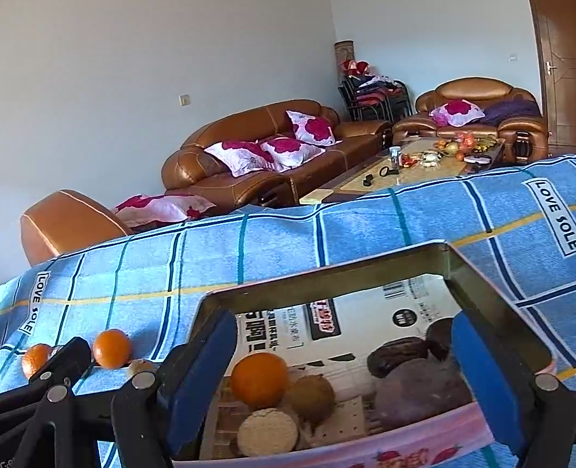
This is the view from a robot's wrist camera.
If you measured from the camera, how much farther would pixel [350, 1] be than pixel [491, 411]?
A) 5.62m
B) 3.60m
B)

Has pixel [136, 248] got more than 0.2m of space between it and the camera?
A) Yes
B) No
A)

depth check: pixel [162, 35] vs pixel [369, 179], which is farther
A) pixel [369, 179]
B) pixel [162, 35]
B)

